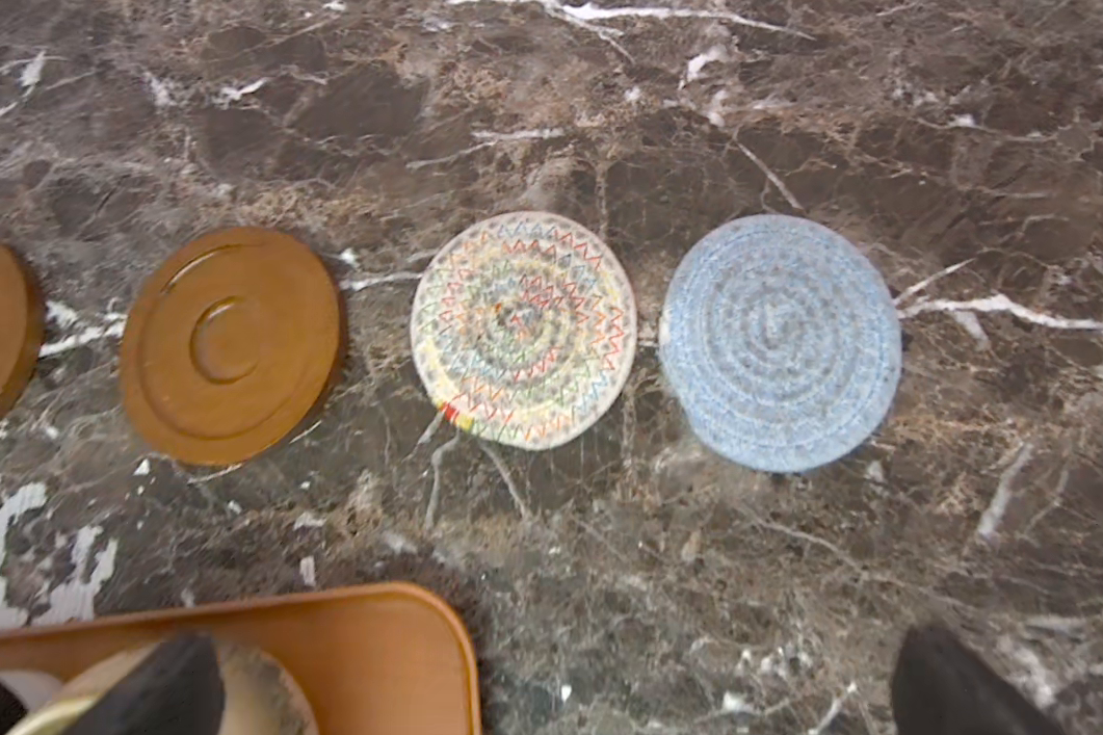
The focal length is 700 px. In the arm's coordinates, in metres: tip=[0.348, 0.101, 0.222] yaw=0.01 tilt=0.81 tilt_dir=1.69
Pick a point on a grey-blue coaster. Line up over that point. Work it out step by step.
Grey-blue coaster: pixel (778, 339)
Spot straight below the gripper: (608, 573)
Gap right in the image ≈ 0.078 m
Gap up in the image ≈ 0.090 m
Image right, in the arm's axes = (cos(yaw), sin(yaw)) = (cos(0.01), sin(0.01)) = (1.000, 0.010)
Image up, in the arm's axes = (-sin(yaw), cos(yaw)) = (-0.010, 1.000)
Move = gap right × image right + gap up × image up = 0.078 × (1.000, 0.010) + 0.090 × (-0.010, 1.000) = (0.077, 0.091) m
Target = tip + move = (0.348, 0.101) + (0.077, 0.091) = (0.425, 0.192) m
Length of the move = √(0.077² + 0.091²) = 0.119 m
Already lined up (within 0.02 m)? 0.119 ≥ 0.02, so no
